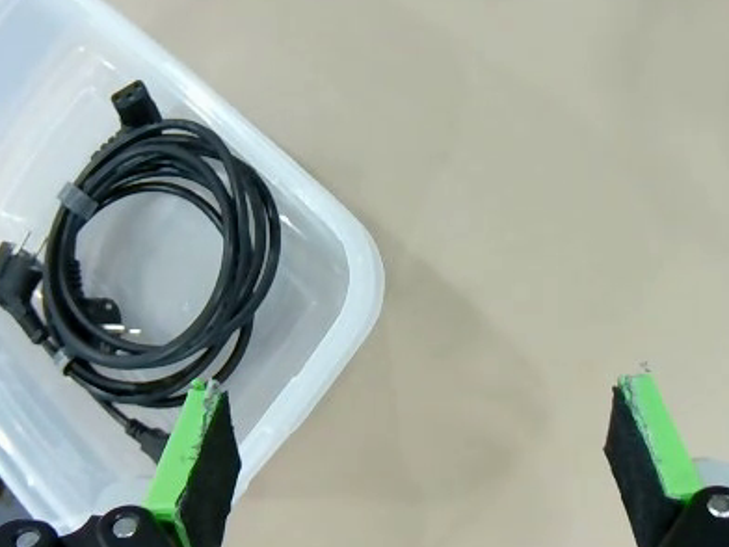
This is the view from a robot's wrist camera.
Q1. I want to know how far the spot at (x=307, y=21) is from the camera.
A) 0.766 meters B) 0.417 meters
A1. B) 0.417 meters

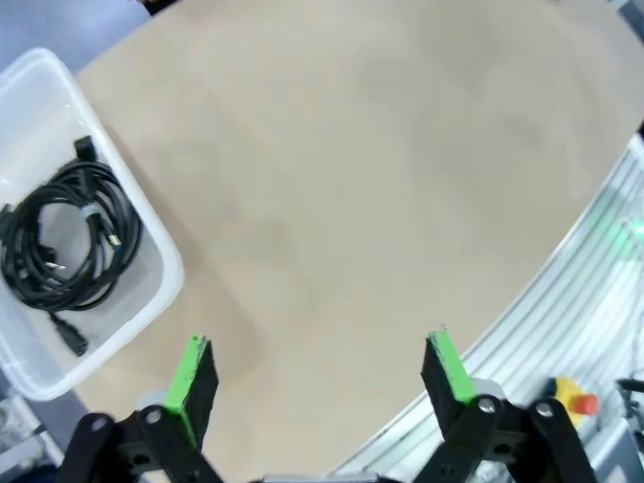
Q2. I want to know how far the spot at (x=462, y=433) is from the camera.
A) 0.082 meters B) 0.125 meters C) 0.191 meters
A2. A) 0.082 meters

